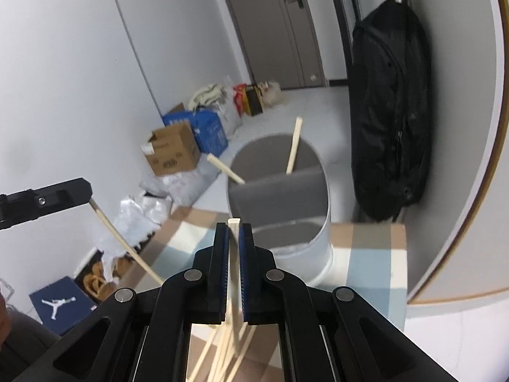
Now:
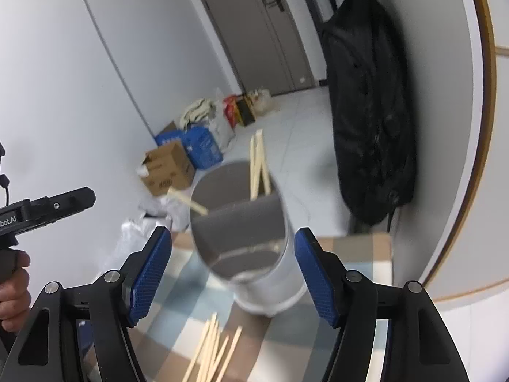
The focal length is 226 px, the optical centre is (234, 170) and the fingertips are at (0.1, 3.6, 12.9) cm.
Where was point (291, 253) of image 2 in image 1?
[327, 231]
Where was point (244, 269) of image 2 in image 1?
[279, 244]
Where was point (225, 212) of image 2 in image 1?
[266, 182]
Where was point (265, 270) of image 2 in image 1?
[301, 245]
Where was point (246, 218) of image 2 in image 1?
[286, 191]
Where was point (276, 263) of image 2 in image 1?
[313, 239]
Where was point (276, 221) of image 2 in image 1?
[318, 196]
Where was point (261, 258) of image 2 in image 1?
[297, 234]
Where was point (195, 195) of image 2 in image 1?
[233, 165]
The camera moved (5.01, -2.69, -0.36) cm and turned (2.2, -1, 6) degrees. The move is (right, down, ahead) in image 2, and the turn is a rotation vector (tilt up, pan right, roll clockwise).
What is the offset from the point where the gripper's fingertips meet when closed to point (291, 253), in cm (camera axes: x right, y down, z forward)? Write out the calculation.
In image 1: (327, 231)
Lens distortion: too large to triangulate
Depth by eye ≈ 21.6 cm
Right of the camera ≈ 5.8 cm
Down from the camera ≈ 8.5 cm
From the fingertips = (right, down, depth) − fingertips = (5.8, 8.5, 21.6) − (0.1, 3.6, 12.9) = (5.7, 4.9, 8.7) cm
Is that point where the fingertips would close? no
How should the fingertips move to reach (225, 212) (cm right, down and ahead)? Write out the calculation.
In image 1: (266, 182)
Lens distortion: small
With the camera's turn undone = (266, 182) rotated by (-2.2, 1, -6) degrees = (272, 187)
Shift in x = 272 − 225 = 47 px
Pixels from centre = 272 − 234 = 38 px
Depth = (focal length × move right − pixels from centre × move ahead) / shift = (226 × 5.01 − 38 × (-0.36)) / 47 = (1132.26 − (-13.68)) / 47 = 1145.94 / 47 = 24.4 cm
Right of the camera = (x − centre x) × depth / focal length = (225 − 234) × 24.4 / 226 = -1.0 cm
Down from the camera = (y − centre y) × depth / focal length = (212 − 170) × 24.4 / 226 = 4.5 cm
From the fingertips = (right, down, depth) − fingertips = (-1.0, 4.5, 24.4) − (0.1, 3.6, 12.9) = (-1.1, 0.9, 11.5) cm
Is that point where the fingertips would close? no
